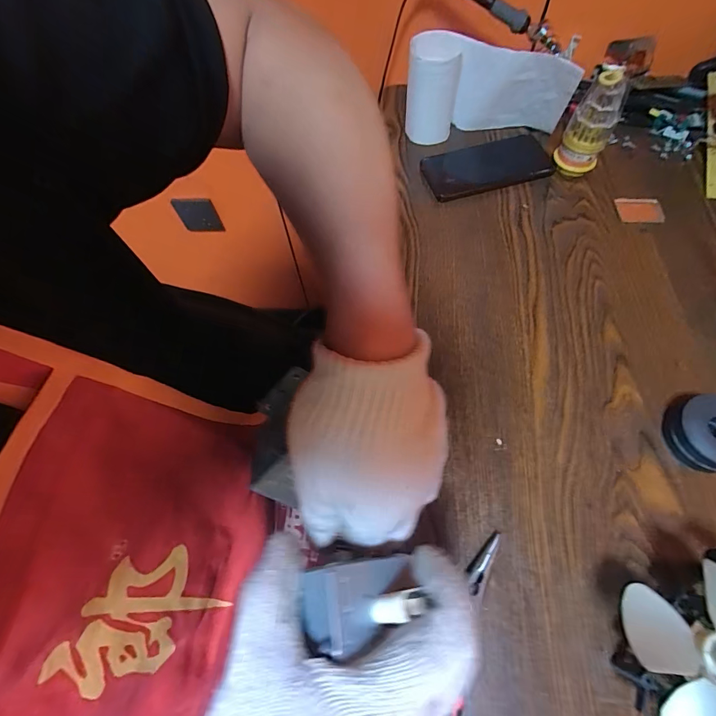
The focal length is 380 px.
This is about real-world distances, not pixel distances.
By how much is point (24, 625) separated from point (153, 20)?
28.0 centimetres

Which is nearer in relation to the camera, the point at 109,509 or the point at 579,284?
the point at 109,509

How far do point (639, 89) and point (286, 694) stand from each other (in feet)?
2.271

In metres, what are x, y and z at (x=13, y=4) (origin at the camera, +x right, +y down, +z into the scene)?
(-0.141, -0.145, 0.157)

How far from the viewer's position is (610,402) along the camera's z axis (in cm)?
35.3

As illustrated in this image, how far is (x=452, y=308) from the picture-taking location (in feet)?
1.347

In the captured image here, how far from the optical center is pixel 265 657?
0.171 metres

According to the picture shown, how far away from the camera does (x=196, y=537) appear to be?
0.819 feet

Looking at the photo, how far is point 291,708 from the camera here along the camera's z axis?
0.159 m

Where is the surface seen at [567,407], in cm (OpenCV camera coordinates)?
(19.6, 4.6, 35.2)

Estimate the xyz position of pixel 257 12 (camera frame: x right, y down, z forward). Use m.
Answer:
(-0.059, -0.205, 0.224)

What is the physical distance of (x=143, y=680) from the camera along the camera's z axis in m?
0.209

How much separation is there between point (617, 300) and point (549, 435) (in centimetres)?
17.1

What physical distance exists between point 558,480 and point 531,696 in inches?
6.07

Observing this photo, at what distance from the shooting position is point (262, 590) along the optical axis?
190 millimetres

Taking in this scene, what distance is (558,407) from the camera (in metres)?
0.352

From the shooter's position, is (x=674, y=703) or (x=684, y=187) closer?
(x=674, y=703)

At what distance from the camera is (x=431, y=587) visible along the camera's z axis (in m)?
0.184

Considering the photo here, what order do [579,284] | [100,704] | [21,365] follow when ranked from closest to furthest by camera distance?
[21,365] → [100,704] → [579,284]

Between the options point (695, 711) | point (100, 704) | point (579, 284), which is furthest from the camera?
point (579, 284)

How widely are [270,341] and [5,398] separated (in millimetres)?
417

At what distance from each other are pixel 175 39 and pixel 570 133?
421mm
